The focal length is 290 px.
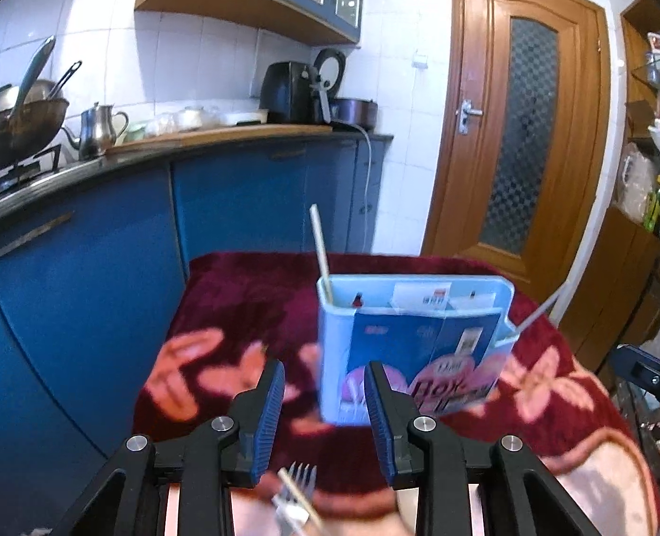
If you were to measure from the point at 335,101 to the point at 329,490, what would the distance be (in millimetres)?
1439

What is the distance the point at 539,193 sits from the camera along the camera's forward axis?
45.62 inches

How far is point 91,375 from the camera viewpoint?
382 millimetres

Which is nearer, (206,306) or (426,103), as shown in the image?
(206,306)

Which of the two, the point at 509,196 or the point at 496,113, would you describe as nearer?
the point at 496,113

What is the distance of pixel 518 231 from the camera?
1.293 m

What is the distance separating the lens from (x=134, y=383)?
485 mm

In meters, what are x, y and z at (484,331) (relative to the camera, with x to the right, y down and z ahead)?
(0.124, 0.049, 0.207)

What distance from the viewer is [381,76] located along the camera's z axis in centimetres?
129.9

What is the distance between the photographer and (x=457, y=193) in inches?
53.72

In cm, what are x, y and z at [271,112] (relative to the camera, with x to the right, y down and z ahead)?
(-22.8, -62.4, 103.1)

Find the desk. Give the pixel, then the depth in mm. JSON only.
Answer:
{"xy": [248, 300], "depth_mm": 385}

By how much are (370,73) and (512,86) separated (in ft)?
2.427

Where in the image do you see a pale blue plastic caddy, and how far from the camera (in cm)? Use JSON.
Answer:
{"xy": [409, 347], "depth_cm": 20.0}

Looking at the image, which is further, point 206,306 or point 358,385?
point 206,306

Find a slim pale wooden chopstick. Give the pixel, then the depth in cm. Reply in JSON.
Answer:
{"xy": [320, 252], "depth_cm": 23.5}

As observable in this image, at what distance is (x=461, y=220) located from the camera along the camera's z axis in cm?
141.2

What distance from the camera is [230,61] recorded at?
0.970 meters

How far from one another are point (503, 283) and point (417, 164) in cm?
132.2

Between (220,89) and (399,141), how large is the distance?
0.921 m
